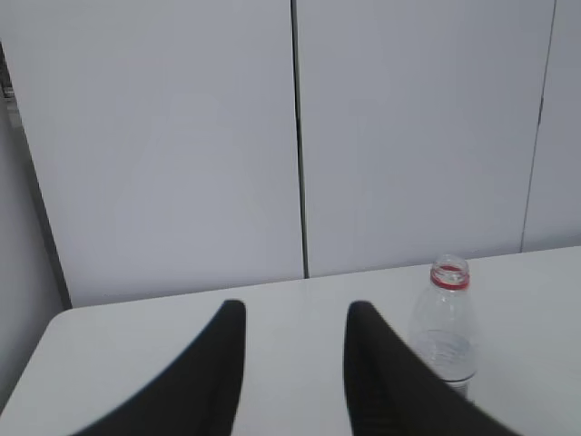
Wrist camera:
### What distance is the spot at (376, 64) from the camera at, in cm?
59.2 centimeters

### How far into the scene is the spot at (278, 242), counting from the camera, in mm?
676 millimeters

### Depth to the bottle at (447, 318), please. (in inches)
15.5 inches

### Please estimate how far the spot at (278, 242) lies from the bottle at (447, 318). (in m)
0.326 meters

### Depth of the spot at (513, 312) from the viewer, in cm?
57.9 centimeters

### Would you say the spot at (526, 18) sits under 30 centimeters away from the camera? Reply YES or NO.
NO

